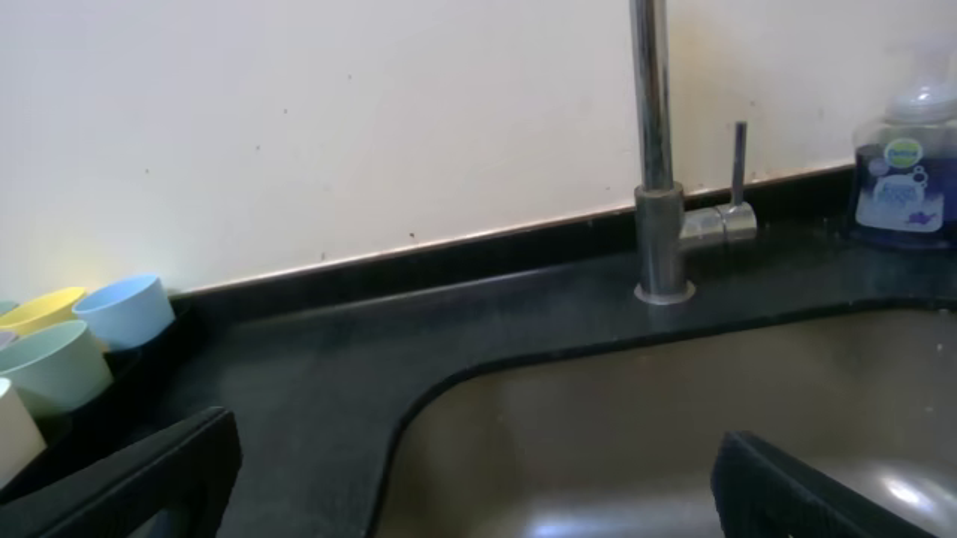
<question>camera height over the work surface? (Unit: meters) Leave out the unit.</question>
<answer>0.239</answer>
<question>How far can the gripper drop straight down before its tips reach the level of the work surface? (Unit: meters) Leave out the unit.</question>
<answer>0.165</answer>
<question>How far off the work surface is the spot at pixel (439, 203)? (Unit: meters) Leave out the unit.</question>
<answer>0.084</answer>
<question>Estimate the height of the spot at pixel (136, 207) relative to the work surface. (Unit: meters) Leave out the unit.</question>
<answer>0.146</answer>
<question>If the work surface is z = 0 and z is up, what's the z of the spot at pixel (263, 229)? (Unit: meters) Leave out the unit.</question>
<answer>0.096</answer>
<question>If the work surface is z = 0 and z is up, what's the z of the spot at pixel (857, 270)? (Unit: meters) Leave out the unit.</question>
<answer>0.000</answer>
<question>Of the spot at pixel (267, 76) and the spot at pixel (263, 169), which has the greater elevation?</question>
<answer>spot at pixel (267, 76)</answer>
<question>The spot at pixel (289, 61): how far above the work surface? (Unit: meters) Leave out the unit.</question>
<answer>0.239</answer>
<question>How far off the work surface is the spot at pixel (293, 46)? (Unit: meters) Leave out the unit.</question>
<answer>0.250</answer>
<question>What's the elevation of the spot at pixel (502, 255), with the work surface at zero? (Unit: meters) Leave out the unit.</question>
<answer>0.024</answer>
